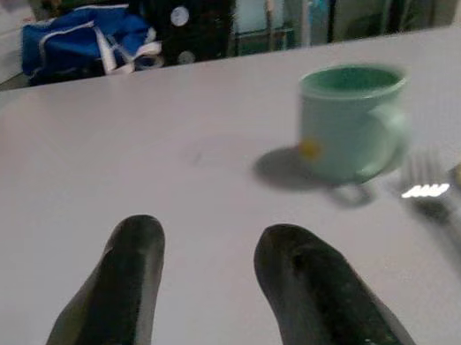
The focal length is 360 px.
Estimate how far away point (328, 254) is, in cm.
7.5
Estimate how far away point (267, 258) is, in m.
0.095
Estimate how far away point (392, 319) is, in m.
0.062
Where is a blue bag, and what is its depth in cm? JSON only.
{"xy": [66, 44], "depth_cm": 82.7}
